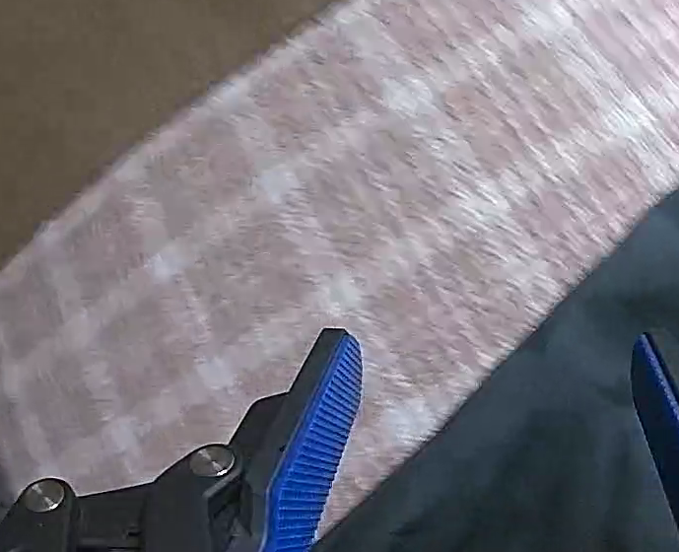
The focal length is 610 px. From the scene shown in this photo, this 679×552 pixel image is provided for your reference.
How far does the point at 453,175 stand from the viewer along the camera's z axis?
0.18 m

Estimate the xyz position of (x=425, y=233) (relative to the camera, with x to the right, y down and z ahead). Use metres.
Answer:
(0.026, -0.013, 0.185)

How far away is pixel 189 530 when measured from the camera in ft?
0.24

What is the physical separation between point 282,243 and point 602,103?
113 millimetres

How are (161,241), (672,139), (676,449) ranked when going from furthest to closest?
(161,241) > (672,139) > (676,449)

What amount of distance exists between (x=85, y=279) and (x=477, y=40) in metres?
0.17

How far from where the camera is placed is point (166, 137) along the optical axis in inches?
8.78

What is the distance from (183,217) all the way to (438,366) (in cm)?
10.5

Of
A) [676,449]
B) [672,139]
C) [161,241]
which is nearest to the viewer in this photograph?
[676,449]

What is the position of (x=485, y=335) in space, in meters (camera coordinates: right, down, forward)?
(0.043, 0.018, 0.176)

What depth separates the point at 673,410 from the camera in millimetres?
81

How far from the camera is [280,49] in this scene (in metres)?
0.21

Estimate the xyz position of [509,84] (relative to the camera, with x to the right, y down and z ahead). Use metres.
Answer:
(0.053, -0.061, 0.180)

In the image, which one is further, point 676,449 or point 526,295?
point 526,295

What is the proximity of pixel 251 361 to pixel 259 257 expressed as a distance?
3.5cm

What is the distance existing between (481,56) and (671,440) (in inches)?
5.61

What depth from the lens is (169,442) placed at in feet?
0.70

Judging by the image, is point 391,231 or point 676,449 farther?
point 391,231

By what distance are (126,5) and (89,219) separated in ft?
0.30

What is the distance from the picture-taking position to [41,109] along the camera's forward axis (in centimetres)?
19.3

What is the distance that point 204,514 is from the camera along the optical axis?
0.247ft

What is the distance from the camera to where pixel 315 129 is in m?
0.20
